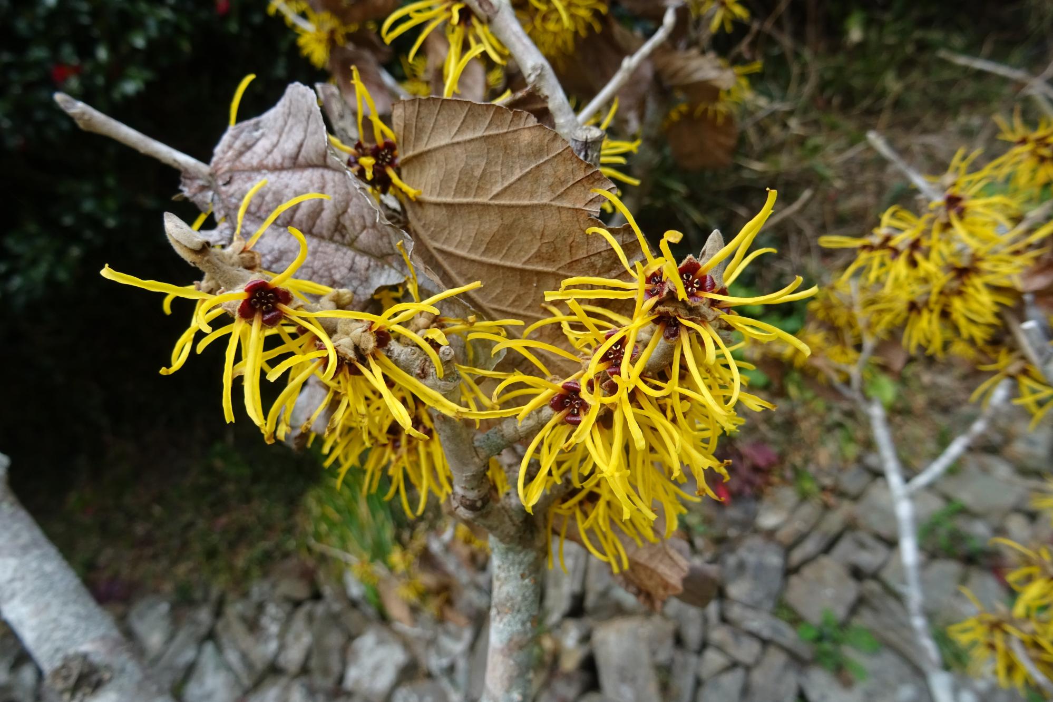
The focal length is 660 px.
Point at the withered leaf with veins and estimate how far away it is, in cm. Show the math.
Position in the image: (292, 176)
Opposite edges: (228, 129), (395, 283)
Apparent size = √((395 − 228)² + (283 − 129)²) = 227 px
Real size ≈ 3.5 cm
Depth = focal length × real size / apparent size = 660 × 3.5 / 227 = 10.2 cm
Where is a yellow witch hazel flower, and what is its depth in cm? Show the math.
Position in the image: (642, 383)
Opposite edges: (563, 532), (772, 191)
Apparent size = √((772 − 563)² + (532 − 191)²) = 400 px
Real size ≈ 5.6 cm
Depth = focal length × real size / apparent size = 660 × 5.6 / 400 = 9.2 cm
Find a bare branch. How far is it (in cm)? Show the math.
Position in the image: (129, 137)
Opposite edges: (56, 99), (210, 177)
Apparent size = √((210 − 56)² + (177 − 99)²) = 173 px
Real size ≈ 2.8 cm
Depth = focal length × real size / apparent size = 660 × 2.8 / 173 = 10.7 cm
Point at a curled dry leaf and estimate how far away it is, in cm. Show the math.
Position in the image: (500, 203)
Opposite edges: (401, 102), (569, 275)
Apparent size = √((569 − 401)² + (275 − 102)²) = 241 px
Real size ≈ 3.7 cm
Depth = focal length × real size / apparent size = 660 × 3.7 / 241 = 10.1 cm
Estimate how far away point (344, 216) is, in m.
0.10
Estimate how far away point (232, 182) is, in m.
0.11
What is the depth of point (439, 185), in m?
0.11
